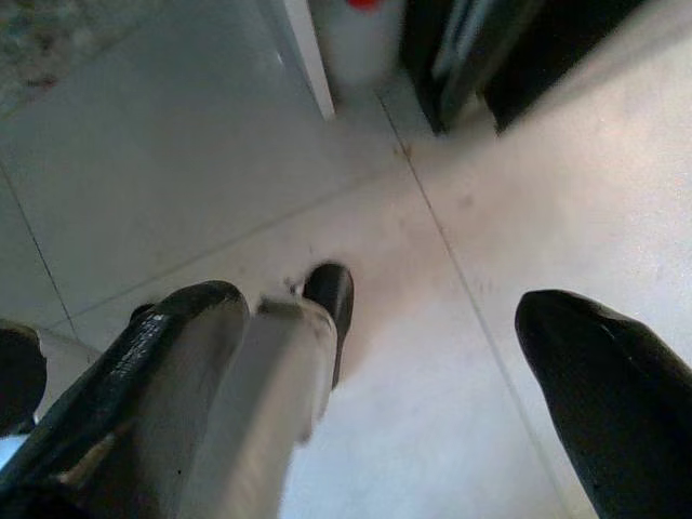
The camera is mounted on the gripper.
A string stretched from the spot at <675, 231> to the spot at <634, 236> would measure 5.6 cm.
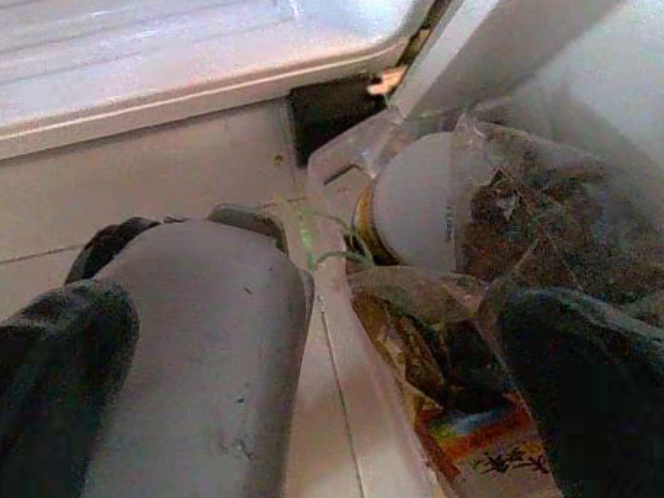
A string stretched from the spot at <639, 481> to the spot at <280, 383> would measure 7.6 cm.
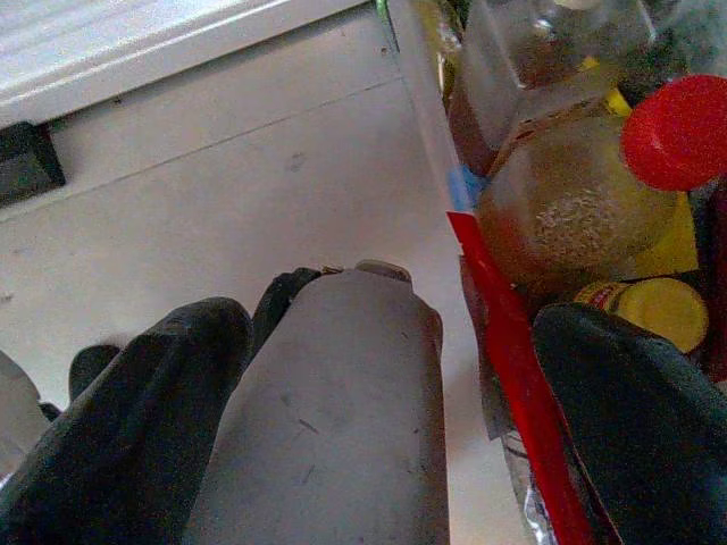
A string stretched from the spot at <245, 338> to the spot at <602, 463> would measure 7.4 cm.
